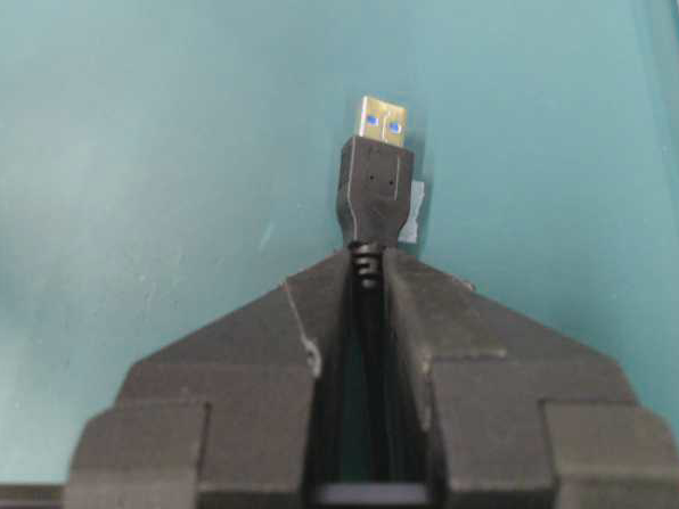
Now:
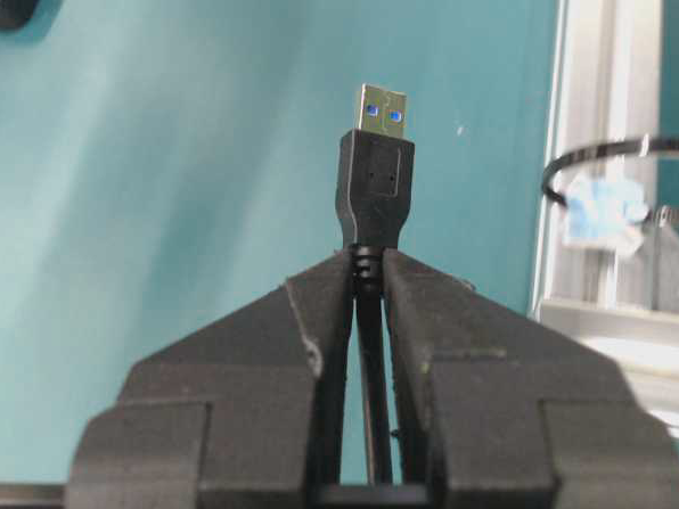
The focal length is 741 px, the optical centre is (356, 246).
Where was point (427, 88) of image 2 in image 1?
out of view
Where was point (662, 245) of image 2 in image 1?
out of view
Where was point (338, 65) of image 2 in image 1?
out of view
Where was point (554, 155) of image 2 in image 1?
out of view
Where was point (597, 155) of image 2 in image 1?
out of view
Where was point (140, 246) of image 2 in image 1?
out of view
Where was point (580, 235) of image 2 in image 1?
out of view
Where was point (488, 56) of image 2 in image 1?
out of view
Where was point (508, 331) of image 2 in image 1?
on the gripper
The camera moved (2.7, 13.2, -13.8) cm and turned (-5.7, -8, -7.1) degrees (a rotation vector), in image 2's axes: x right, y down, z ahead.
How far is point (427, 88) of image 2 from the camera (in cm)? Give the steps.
Same point in image 1: out of view, so can't triangulate
Depth ~ 26.0 cm
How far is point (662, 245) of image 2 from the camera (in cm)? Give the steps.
Same point in image 1: out of view, so can't triangulate
Depth ~ 20.6 cm
